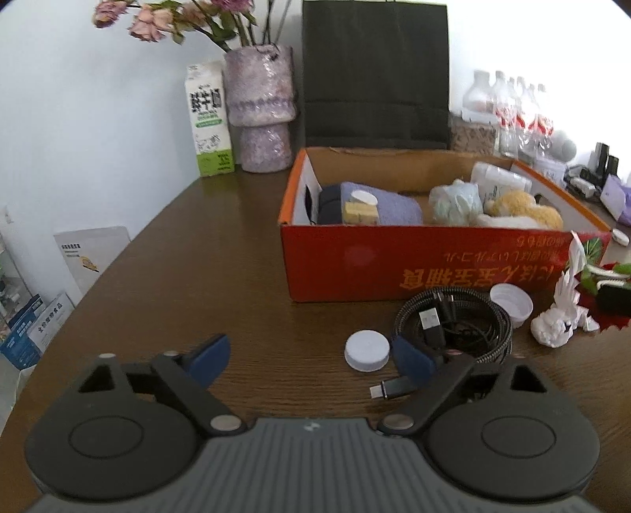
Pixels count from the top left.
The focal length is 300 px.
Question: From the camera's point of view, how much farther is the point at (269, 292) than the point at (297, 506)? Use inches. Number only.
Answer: 8.6

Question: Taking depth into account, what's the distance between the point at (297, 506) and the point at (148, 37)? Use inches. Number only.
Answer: 20.5

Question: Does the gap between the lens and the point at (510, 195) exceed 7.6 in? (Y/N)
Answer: Y

